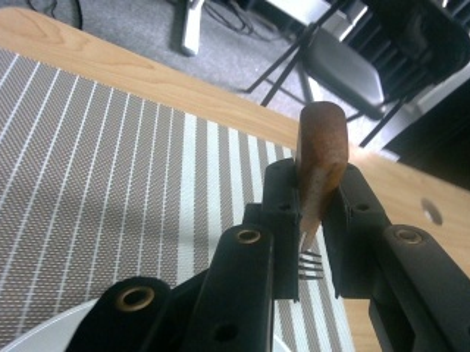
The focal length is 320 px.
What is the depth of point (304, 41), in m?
1.071
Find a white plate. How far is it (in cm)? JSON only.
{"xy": [49, 338], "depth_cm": 14.5}
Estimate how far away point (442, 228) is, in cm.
48.6
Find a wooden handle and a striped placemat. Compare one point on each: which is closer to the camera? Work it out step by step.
Wooden handle: at (323, 135), depth ≈ 8.2 cm
Striped placemat: at (113, 181), depth ≈ 22.1 cm
Depths: 8.2 < 22.1
Answer: wooden handle
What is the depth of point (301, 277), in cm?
26.6
